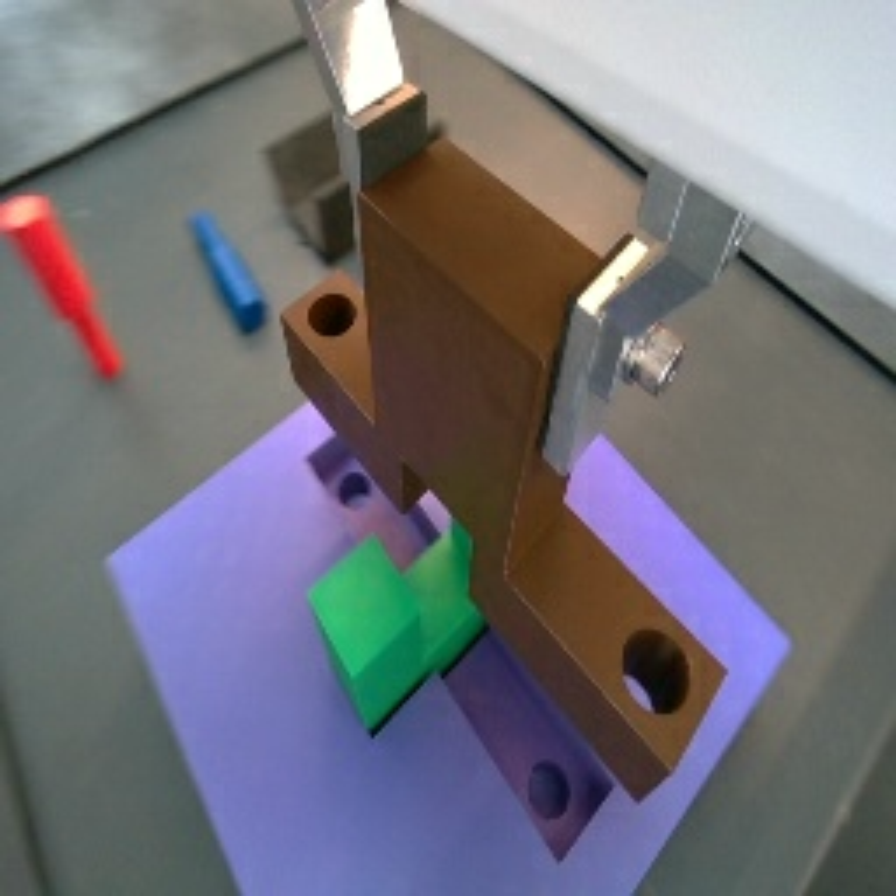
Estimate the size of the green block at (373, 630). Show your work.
Physical span: about 5.7 cm
Endpoints: (340, 563), (405, 694)
Span in pixels = sqrt((405 - 340)^2 + (694 - 563)^2) = 146 px
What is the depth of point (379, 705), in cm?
21.9
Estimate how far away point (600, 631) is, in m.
0.17
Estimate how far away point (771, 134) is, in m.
0.06
